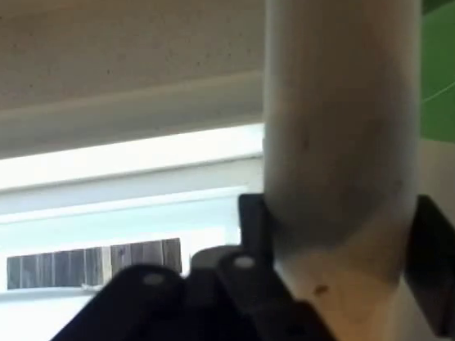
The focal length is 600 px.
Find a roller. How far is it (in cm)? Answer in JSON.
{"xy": [344, 47], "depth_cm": 13.5}
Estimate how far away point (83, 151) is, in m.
0.589
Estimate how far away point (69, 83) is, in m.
0.611
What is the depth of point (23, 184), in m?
0.651
